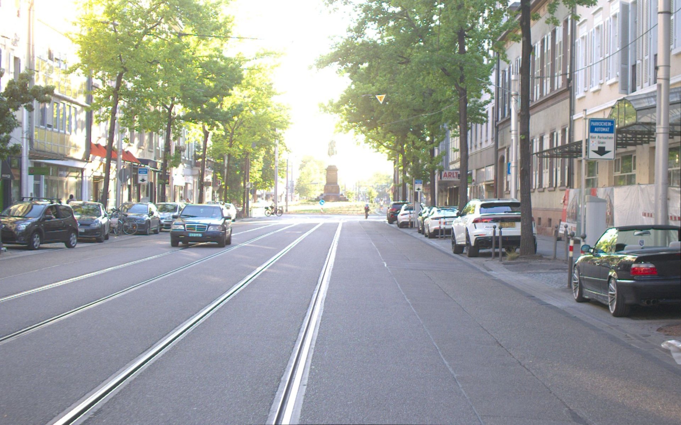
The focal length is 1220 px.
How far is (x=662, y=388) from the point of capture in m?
10.3

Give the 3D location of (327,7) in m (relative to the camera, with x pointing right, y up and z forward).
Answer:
(-0.43, 8.18, 49.91)

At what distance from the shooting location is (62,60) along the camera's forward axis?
188ft

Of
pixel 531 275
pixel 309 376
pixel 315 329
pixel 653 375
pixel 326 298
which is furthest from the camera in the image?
pixel 531 275

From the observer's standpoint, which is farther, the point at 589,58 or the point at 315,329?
the point at 589,58

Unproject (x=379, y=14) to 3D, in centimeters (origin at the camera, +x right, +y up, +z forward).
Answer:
(173, 798, 5044)

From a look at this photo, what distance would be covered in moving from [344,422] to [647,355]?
5390 millimetres

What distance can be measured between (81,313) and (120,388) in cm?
633

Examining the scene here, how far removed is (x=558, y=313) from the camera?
17.2 m

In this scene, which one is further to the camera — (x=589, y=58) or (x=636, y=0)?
(x=589, y=58)

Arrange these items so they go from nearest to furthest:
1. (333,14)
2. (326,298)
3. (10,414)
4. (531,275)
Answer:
1. (10,414)
2. (326,298)
3. (531,275)
4. (333,14)

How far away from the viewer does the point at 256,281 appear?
22193mm

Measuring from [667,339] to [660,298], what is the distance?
2259 mm

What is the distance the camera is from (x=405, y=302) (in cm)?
1803

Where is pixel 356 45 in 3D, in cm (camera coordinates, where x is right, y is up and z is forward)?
(76, 669, 5028)

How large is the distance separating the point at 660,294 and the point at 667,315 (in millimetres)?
782

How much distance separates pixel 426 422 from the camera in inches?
326

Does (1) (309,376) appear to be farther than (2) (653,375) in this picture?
No

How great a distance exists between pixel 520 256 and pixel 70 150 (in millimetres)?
32585

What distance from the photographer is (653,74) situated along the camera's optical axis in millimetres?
36935

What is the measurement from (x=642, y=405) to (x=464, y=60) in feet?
137

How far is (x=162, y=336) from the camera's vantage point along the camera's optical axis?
13.0 m

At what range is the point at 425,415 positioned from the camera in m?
8.64
